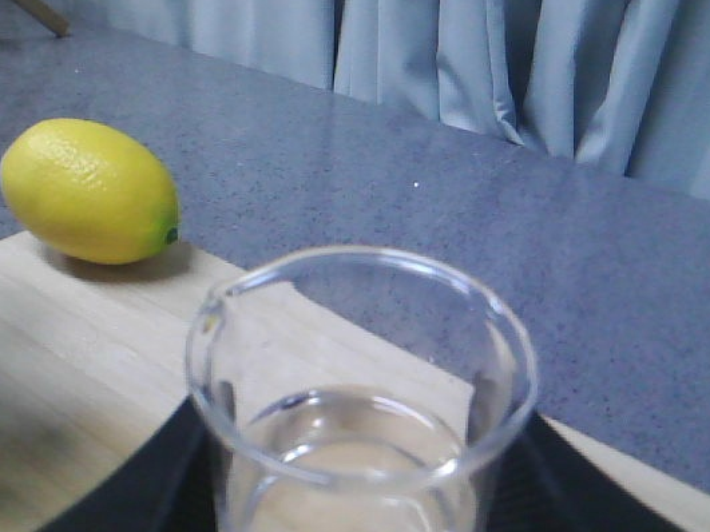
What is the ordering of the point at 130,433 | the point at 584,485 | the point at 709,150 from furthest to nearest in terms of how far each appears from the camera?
the point at 709,150
the point at 130,433
the point at 584,485

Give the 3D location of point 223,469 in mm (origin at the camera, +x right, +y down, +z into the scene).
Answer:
(-17, 27, 87)

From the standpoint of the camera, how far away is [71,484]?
220 millimetres

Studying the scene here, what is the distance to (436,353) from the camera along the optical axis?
0.114 metres

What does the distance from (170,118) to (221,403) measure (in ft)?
1.609

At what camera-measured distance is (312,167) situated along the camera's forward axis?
0.494 meters

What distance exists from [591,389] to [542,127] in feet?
1.002

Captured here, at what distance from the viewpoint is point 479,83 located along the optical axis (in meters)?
0.563

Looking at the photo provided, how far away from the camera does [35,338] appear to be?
278mm

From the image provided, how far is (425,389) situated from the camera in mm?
116

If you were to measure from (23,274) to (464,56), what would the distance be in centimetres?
39.8

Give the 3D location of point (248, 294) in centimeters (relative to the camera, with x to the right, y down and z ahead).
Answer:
(-1.8, 0.5, 11.3)

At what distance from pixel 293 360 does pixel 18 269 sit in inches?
9.69

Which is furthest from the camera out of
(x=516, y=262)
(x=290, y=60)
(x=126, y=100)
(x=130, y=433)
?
(x=290, y=60)

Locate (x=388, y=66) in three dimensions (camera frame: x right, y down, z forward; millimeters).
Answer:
(31, -184, 599)

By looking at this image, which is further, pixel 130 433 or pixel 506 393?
pixel 130 433

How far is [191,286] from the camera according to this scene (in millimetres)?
320

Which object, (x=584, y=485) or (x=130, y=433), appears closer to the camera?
(x=584, y=485)

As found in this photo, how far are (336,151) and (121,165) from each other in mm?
249

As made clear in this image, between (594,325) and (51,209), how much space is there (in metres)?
0.276

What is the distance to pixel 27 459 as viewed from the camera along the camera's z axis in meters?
0.227

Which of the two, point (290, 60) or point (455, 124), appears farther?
point (290, 60)

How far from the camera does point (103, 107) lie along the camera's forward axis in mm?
557
